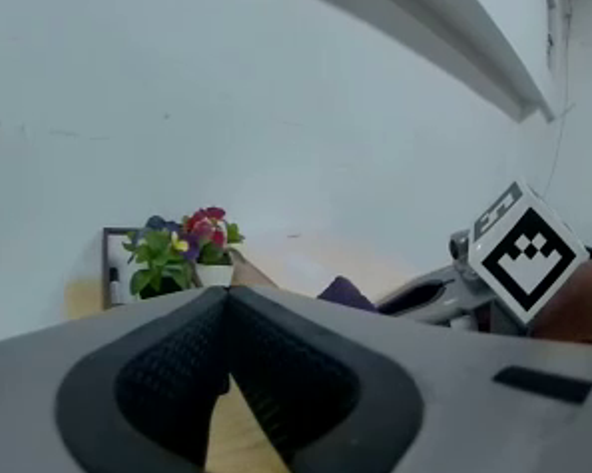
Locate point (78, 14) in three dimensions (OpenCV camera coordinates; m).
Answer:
(-0.295, -0.294, 0.266)

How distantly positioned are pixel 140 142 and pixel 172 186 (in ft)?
0.316

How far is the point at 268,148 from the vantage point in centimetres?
56.9

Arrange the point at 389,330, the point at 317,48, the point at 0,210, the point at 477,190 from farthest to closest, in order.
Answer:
the point at 477,190 → the point at 317,48 → the point at 0,210 → the point at 389,330

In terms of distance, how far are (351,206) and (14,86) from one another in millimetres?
770

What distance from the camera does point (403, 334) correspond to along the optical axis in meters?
0.089

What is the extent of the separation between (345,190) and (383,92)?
27.3 centimetres

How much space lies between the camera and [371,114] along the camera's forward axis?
0.725 meters

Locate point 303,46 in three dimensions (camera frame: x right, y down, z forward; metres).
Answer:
(0.031, -0.368, 0.522)

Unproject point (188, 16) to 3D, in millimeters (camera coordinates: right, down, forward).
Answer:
(-159, -339, 364)

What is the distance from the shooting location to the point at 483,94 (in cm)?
117.4

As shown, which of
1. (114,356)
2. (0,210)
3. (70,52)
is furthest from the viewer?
(0,210)

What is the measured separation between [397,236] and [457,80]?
0.599 metres

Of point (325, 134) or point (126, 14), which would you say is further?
point (325, 134)

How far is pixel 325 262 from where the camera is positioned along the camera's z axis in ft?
1.993

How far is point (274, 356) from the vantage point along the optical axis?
0.097 m

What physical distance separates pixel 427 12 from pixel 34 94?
1020mm

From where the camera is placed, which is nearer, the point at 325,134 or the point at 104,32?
the point at 104,32

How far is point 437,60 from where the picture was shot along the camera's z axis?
84.5cm

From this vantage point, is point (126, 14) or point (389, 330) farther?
point (126, 14)

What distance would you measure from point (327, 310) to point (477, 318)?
7.32 inches

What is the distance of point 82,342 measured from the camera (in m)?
0.071

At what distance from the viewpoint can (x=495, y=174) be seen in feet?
5.250
